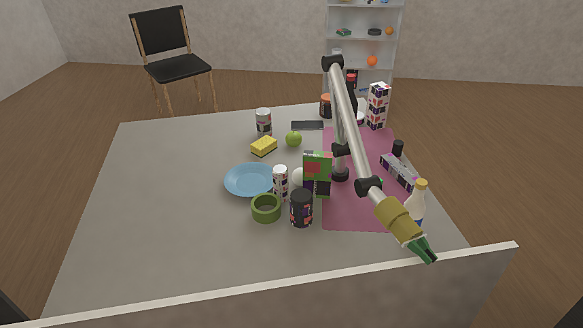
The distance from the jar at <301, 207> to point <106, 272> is 58.6 cm.
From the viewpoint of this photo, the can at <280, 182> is 111.6 cm away.
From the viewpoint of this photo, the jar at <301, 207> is 102.6 cm away.
